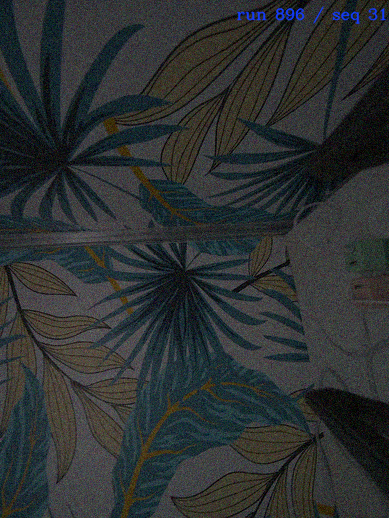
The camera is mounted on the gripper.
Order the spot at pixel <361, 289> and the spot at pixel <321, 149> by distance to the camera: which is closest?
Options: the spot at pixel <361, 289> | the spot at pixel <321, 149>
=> the spot at pixel <321, 149>
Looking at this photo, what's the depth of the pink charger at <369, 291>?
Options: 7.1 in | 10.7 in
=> 10.7 in
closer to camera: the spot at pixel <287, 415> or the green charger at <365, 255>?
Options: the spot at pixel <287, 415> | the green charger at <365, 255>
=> the green charger at <365, 255>
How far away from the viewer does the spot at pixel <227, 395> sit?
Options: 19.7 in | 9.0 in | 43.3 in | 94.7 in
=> 19.7 in
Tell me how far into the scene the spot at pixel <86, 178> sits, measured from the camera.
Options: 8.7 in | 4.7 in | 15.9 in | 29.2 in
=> 15.9 in
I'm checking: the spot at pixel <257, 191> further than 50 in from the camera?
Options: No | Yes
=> No
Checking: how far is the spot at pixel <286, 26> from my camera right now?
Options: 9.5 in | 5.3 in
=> 9.5 in
